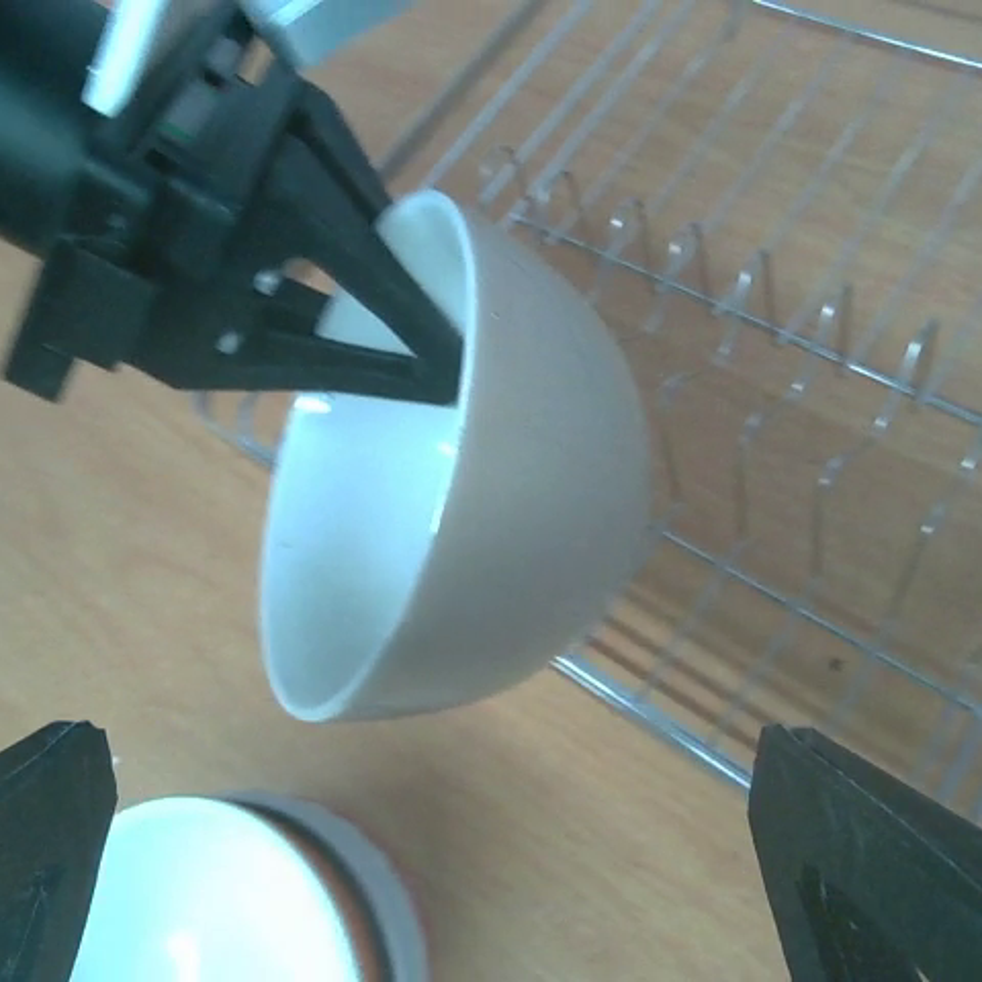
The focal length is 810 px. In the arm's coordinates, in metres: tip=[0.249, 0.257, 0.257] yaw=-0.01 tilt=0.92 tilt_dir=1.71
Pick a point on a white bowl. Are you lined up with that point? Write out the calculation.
White bowl: pixel (449, 543)
Going straight down, the gripper lands at: (553, 843)
Offset right in the image ≈ -0.003 m
Offset up in the image ≈ 0.040 m
Image right, in the arm's axes = (cos(yaw), sin(yaw)) = (cos(-0.01), sin(-0.01)) = (1.000, -0.010)
Image up, in the arm's axes = (-sin(yaw), cos(yaw)) = (0.010, 1.000)
Move = offset right × image right + offset up × image up = -0.003 × (1.000, -0.010) + 0.040 × (0.010, 1.000) = (-0.003, 0.040) m
Target = tip + move = (0.249, 0.257) + (-0.003, 0.040) = (0.246, 0.297) m
Distance to move = √((-0.003)² + 0.040²) = 0.040 m
Lined up (within 0.02 m)? 0.040 ≥ 0.02, so no
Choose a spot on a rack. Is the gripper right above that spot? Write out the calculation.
Rack: pixel (817, 213)
Going straight down, the gripper lands at: (553, 843)
Offset right in the image ≈ 0.152 m
Offset up in the image ≈ 0.291 m
Image right, in the arm's axes = (cos(yaw), sin(yaw)) = (cos(-0.01), sin(-0.01)) = (1.000, -0.010)
Image up, in the arm's axes = (-sin(yaw), cos(yaw)) = (0.010, 1.000)
Move = offset right × image right + offset up × image up = 0.152 × (1.000, -0.010) + 0.291 × (0.010, 1.000) = (0.155, 0.289) m
Target = tip + move = (0.249, 0.257) + (0.155, 0.289) = (0.404, 0.546) m
Distance to move = √(0.155² + 0.289²) = 0.328 m
Lined up (within 0.02 m)? 0.328 ≥ 0.02, so no
